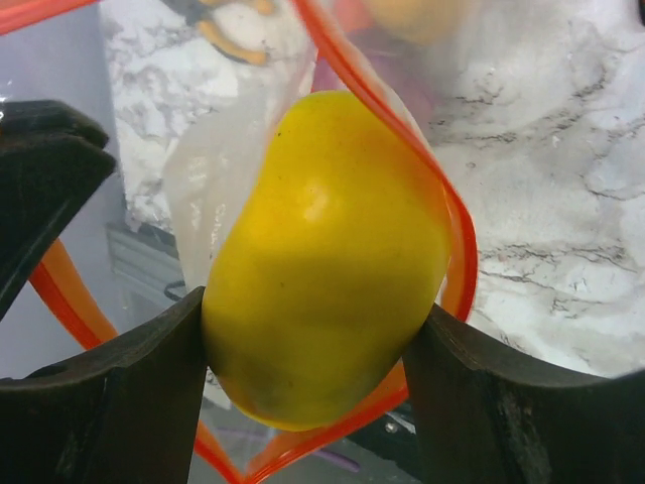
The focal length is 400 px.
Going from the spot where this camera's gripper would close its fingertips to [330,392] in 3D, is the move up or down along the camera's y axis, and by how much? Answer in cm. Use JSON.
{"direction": "down", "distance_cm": 2.0}

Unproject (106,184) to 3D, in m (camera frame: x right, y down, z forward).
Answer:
(-0.307, -0.084, 0.550)

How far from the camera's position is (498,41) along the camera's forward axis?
238 mm

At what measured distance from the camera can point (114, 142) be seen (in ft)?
1.656

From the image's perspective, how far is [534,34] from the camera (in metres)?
0.227

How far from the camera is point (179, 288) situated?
1.698ft

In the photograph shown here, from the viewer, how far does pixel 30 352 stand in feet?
1.780

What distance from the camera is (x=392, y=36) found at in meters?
0.271

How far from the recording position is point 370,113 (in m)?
0.092

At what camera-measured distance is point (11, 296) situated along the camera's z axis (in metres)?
0.092

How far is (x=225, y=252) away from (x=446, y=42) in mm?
226

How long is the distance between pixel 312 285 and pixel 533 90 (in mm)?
218

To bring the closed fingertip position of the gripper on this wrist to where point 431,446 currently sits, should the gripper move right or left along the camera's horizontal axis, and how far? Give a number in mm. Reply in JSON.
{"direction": "right", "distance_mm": 34}

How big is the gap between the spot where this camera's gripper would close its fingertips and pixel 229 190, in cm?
28.3

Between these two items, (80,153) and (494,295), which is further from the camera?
(494,295)

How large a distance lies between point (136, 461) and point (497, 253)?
0.841 ft

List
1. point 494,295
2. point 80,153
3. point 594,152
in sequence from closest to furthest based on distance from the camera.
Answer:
point 80,153
point 594,152
point 494,295

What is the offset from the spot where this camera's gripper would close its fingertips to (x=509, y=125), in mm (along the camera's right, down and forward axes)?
(122, -95, 99)

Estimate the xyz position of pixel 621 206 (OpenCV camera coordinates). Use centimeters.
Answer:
(17.3, -2.2, 22.8)

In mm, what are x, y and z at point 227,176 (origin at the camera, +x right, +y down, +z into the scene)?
(-100, -68, 403)

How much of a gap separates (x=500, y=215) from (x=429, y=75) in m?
0.106

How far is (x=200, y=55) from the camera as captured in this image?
0.376m

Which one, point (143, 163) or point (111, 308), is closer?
point (143, 163)

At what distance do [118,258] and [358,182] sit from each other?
0.601 meters

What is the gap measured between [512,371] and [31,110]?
107mm

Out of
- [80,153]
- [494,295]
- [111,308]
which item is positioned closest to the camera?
[80,153]

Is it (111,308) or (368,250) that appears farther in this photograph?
(111,308)
